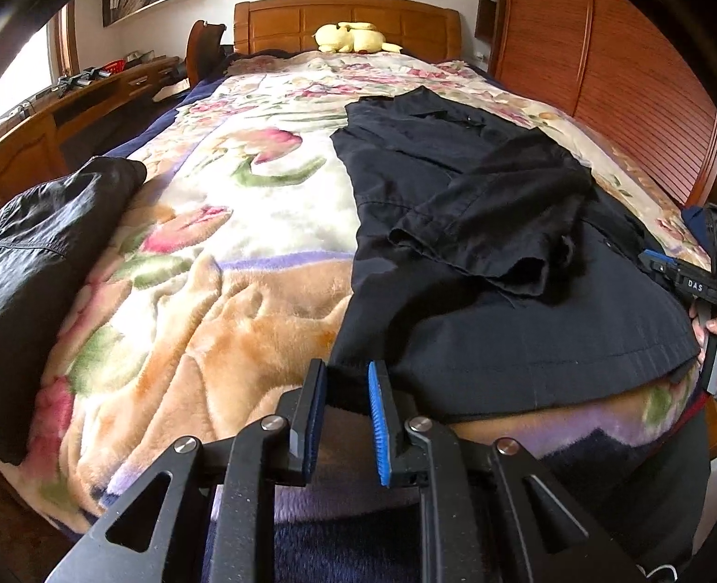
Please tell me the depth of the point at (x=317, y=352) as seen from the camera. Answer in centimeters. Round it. About 12 cm.
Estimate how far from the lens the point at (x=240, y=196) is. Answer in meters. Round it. About 0.24 m.
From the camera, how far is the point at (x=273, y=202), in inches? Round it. About 9 in.
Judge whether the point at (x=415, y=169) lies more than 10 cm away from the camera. Yes.
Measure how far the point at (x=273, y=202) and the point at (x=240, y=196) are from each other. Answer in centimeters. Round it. About 4 cm.
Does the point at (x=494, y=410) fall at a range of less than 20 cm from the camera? Yes.
